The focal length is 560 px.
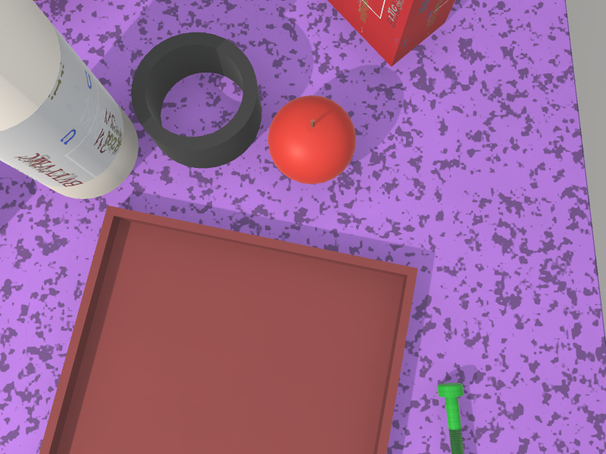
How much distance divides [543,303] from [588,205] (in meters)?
0.092

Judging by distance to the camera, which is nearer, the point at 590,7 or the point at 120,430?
the point at 120,430

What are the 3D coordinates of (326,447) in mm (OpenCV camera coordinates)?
(18, 169, 428)

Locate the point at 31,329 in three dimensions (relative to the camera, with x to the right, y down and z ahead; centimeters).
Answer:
(-21.7, 8.2, 44.8)

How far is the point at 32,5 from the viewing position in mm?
298

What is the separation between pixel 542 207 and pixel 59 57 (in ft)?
1.236

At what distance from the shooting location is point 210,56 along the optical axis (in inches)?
18.00

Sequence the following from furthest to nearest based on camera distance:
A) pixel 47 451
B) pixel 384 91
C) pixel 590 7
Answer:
pixel 590 7
pixel 384 91
pixel 47 451

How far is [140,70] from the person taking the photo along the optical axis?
437mm

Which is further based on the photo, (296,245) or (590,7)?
(590,7)

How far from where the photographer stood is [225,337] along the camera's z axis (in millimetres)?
443

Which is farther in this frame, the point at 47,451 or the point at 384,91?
the point at 384,91

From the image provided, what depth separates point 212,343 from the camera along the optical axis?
0.443 metres

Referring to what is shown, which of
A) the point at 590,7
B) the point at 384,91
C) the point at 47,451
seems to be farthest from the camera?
the point at 590,7

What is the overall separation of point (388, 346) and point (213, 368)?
13.8 centimetres

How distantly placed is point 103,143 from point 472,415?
346 millimetres

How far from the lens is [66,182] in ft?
1.371

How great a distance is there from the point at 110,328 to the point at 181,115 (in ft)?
0.610

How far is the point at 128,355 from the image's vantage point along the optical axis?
1.447 ft

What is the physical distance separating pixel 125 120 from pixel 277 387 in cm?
24.2

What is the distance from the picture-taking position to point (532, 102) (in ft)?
1.583

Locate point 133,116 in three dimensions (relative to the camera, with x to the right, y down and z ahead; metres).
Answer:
(-0.145, -0.094, 0.480)

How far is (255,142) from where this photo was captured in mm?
476
